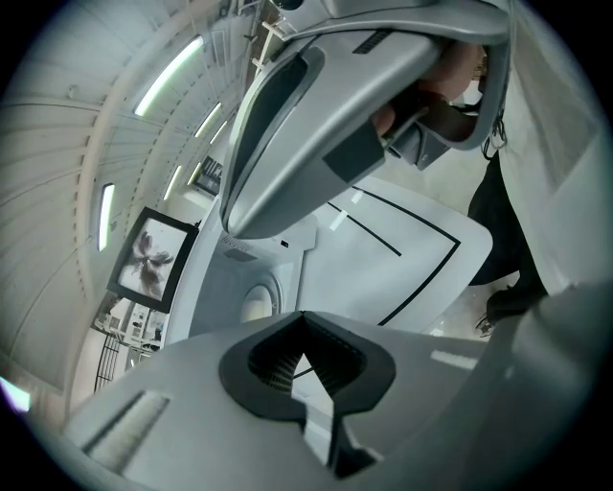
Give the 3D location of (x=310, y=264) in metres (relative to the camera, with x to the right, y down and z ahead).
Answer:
(0.011, 0.051, 0.364)

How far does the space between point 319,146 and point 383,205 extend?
30.5cm

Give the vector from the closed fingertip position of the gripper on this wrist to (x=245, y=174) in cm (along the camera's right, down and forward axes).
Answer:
(-3.9, -8.9, -4.3)

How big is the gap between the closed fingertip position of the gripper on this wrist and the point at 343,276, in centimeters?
19.4

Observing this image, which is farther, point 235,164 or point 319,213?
point 319,213

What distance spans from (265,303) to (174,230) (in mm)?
249

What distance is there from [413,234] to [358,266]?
0.120 m

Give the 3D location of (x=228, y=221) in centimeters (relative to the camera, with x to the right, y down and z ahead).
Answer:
(-4.5, -1.3, 7.7)

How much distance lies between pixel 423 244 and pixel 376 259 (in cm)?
8.9

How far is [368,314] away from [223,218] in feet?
0.837

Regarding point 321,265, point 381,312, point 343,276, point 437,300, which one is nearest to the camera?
point 437,300

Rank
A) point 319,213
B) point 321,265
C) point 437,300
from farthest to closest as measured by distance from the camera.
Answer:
point 319,213
point 321,265
point 437,300

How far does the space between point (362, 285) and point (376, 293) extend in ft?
0.105

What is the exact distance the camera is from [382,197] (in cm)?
30.1

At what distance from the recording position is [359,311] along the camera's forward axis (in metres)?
0.238

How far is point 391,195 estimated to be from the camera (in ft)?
0.941

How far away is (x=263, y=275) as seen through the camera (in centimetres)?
39.0

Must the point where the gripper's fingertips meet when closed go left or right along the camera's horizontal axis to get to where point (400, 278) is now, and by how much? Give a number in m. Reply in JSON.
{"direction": "right", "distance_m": 0.151}

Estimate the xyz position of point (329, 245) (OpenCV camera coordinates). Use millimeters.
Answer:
(57, 2, 350)

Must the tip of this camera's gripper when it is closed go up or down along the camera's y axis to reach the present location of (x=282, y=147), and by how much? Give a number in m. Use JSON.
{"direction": "up", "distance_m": 0.091}

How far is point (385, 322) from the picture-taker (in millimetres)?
202

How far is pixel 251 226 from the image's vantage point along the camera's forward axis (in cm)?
7.0

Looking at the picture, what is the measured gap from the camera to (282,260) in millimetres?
340

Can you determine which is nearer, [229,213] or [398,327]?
[229,213]

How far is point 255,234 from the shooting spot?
7.7cm

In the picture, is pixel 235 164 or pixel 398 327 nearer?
pixel 235 164

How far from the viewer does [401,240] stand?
23.9 cm
